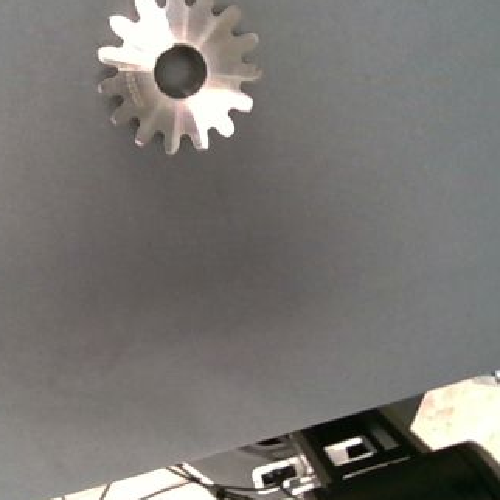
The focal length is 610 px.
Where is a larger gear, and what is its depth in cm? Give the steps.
Position in the image: (180, 65)
Edge pixels: (117, 70), (252, 64)
Size in pixels = sqrt((252 - 117)^2 + (70 - 64)^2) = 135 px
Real size ≈ 4.3 cm
Depth = focal length * real size / size in pixels = 610 * 4.3 / 135 = 19.4 cm
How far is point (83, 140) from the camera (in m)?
0.225
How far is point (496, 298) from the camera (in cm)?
27.4
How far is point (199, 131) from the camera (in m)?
0.197
